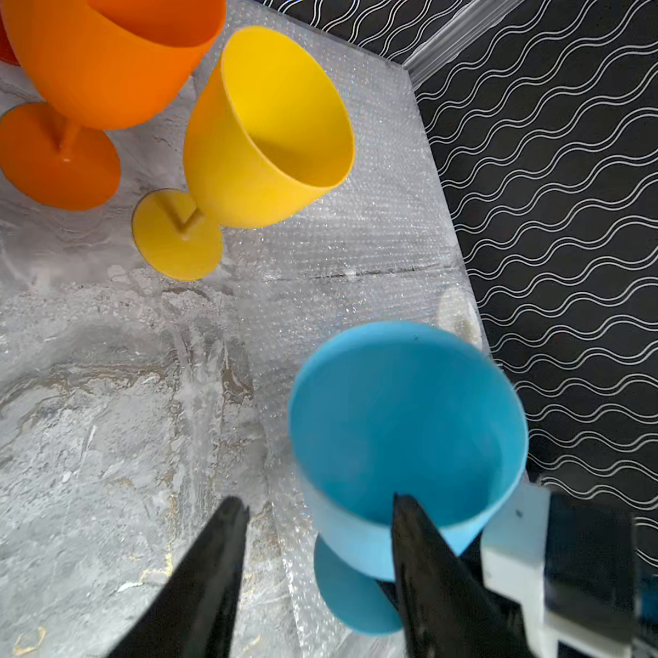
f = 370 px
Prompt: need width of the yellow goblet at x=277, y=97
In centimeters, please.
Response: 7.0

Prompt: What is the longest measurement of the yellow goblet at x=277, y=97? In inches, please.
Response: 7.1

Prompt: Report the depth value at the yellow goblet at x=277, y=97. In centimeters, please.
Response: 21.8

